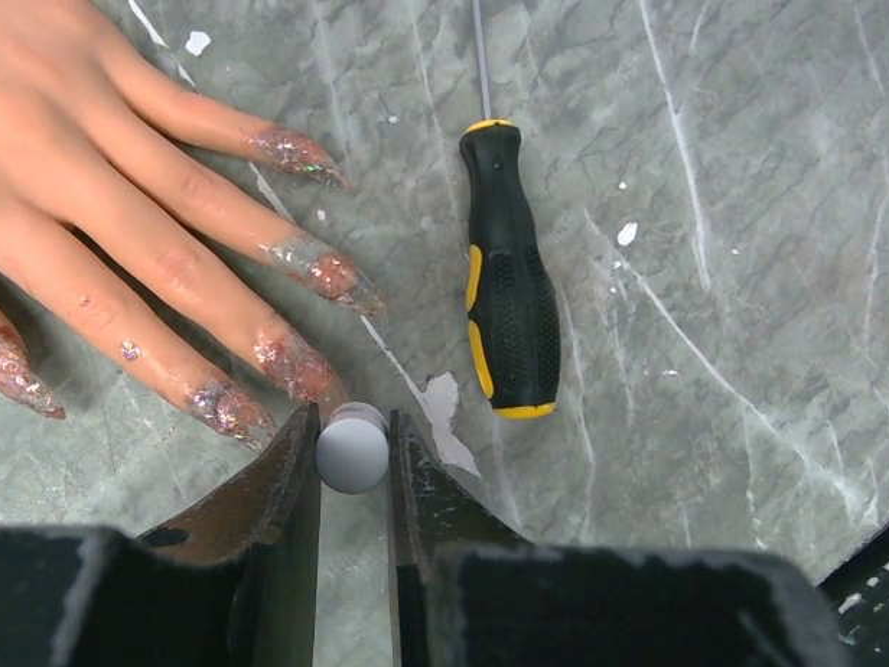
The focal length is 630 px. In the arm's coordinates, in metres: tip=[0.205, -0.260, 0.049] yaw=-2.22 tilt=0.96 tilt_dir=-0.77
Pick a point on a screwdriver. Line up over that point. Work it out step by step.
Screwdriver: at (508, 292)
Going straight down, the gripper lands at: (361, 423)
Offset right in the picture ≈ 0.042 m
Offset up in the picture ≈ 0.034 m
Picture right, in the arm's axes = (cos(yaw), sin(yaw)) = (cos(-2.22), sin(-2.22)) = (-0.605, -0.797)
Picture up, in the arm's axes = (-sin(yaw), cos(yaw)) = (0.797, -0.605)
Move = offset right · picture right + offset up · picture up = 0.042 · (-0.605, -0.797) + 0.034 · (0.797, -0.605) = (0.002, -0.054) m
Target = tip + move = (0.205, -0.260) + (0.002, -0.054) = (0.207, -0.314) m
Length of the move = √(0.002² + (-0.054)²) = 0.054 m
Lined up already (within 0.02 m)? 0.054 ≥ 0.02, so no
